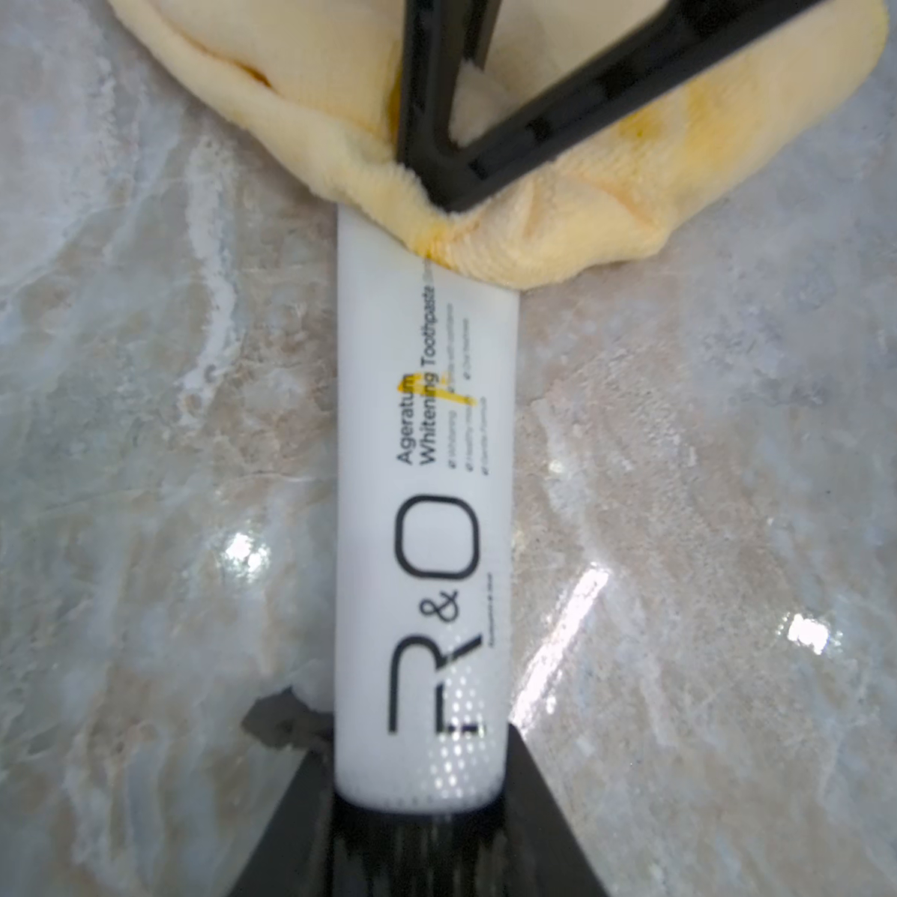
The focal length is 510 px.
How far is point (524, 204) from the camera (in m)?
0.11
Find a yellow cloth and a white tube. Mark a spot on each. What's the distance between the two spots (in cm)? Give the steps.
Yellow cloth: at (291, 67), depth ~ 11.0 cm
White tube: at (426, 326), depth ~ 9.7 cm
Difference across the image ~ 6.3 cm
Depth difference = 11.0 - 9.7 = 1.3 cm
Straight-line distance = sqrt(difference across the image**2 + depth difference**2) = sqrt(6.3**2 + 1.3**2) = 6.4 cm
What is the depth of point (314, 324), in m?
0.12
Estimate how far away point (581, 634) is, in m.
0.11
